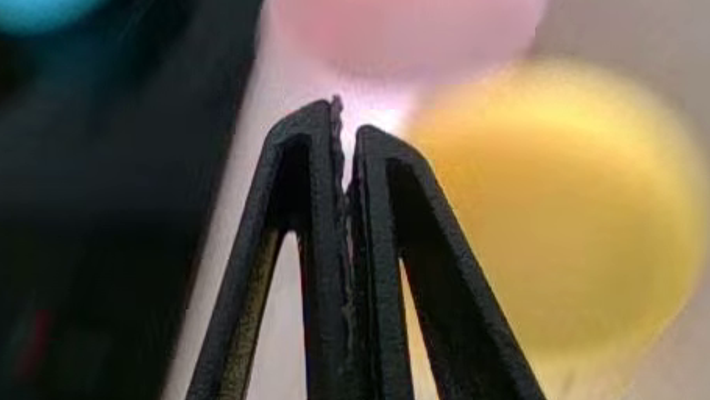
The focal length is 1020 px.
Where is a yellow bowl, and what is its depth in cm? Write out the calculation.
Position in the image: (557, 146)
Opposite edges: (513, 68), (657, 334)
Apparent size = √((657 - 513)² + (334 - 68)²) = 302 px
Real size ≈ 11.3 cm
Depth = focal length · real size / apparent size = 1020 · 11.3 / 302 = 38.2 cm
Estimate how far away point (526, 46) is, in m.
0.416
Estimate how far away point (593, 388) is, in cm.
37.4
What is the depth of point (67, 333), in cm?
44.7
